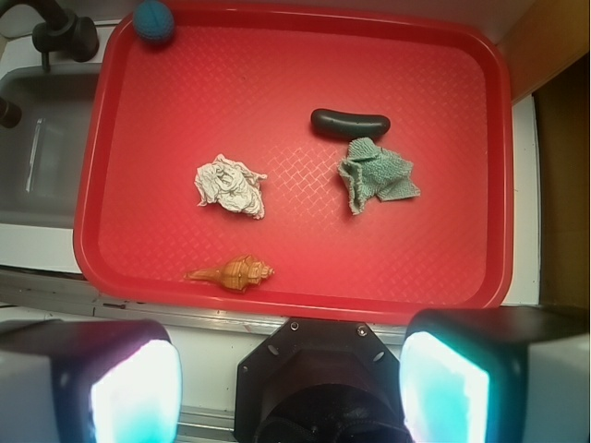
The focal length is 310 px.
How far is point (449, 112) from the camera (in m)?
0.296
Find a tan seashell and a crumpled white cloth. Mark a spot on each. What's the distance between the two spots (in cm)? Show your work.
Tan seashell: at (235, 273), depth ≈ 26.9 cm
Crumpled white cloth: at (232, 185), depth ≈ 26.5 cm
Difference across the image ≈ 7.8 cm
Depth difference = 26.9 - 26.5 = 0.4 cm
Total distance = sqrt(difference across the image^2 + depth difference^2) = sqrt(7.8^2 + 0.4^2) = 7.8 cm
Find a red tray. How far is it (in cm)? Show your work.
Pixel: (443, 250)
Edge pixels: (88, 144), (511, 179)
Size in pixels = sqrt((511 - 88)^2 + (179 - 144)^2) = 424 px
Actual size ≈ 41.7 cm
Depth = focal length * actual size / size in pixels = 310 * 41.7 / 424 = 30.5 cm
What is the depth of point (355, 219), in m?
0.290
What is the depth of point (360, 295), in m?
0.285
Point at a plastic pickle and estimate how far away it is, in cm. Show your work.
Pixel: (350, 123)
Edge pixels: (311, 122), (388, 130)
Size in pixels = sqrt((388 - 311)^2 + (130 - 122)^2) = 77 px
Actual size ≈ 7.3 cm
Depth = focal length * actual size / size in pixels = 310 * 7.3 / 77 = 29.4 cm
